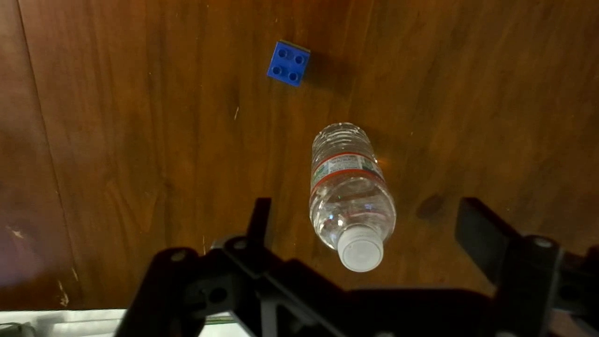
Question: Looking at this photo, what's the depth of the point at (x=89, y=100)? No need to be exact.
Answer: 38 centimetres.

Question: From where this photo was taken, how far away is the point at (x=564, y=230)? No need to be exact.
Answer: 44 centimetres.

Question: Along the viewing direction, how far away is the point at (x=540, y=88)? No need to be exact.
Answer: 37 centimetres.

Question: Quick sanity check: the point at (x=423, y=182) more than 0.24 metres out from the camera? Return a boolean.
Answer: True

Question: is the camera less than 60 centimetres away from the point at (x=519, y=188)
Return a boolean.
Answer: True

